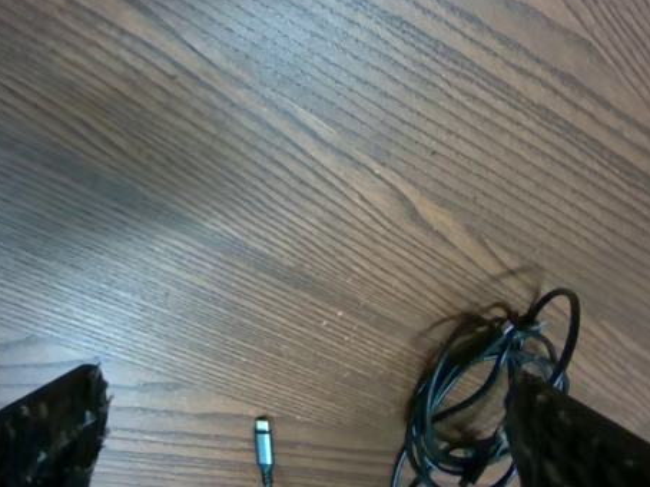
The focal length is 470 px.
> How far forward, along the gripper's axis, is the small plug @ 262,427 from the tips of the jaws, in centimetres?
13.8 cm
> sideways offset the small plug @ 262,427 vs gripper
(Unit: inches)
left: 1.2 in
